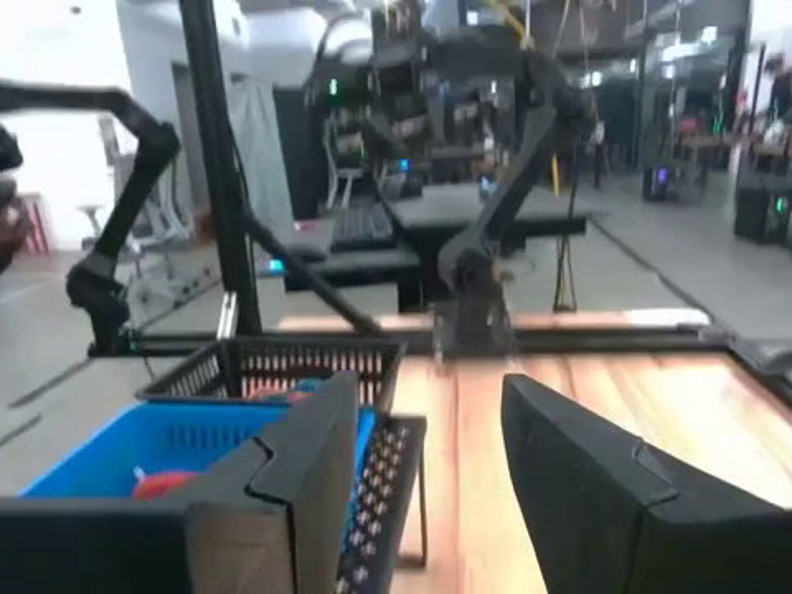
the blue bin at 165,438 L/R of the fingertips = Left
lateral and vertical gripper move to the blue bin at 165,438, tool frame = 145 mm left and 134 mm down
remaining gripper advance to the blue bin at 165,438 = 174 mm
